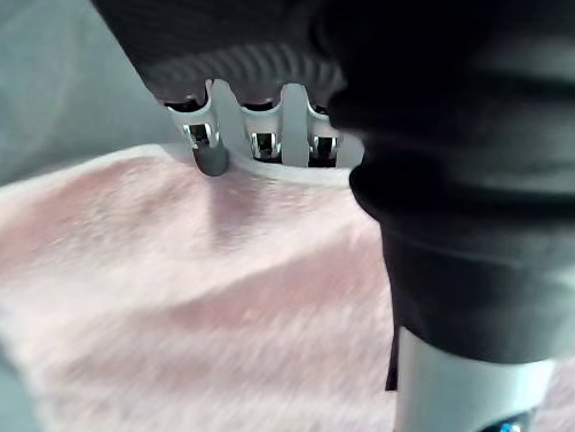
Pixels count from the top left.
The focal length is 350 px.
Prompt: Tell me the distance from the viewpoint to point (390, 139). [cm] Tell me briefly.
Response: The depth of point (390, 139) is 6.0 cm.

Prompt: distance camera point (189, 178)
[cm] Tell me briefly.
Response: Point (189, 178) sits 18.7 cm from the camera.

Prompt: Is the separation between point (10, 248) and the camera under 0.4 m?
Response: yes

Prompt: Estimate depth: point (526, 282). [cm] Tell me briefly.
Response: Measured from the camera, point (526, 282) is 5.8 cm away.

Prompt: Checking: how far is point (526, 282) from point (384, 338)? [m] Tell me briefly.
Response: The direct distance between point (526, 282) and point (384, 338) works out to 0.136 m.

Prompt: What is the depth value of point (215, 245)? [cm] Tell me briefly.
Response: From the viewpoint of this photo, point (215, 245) is 18.7 cm away.

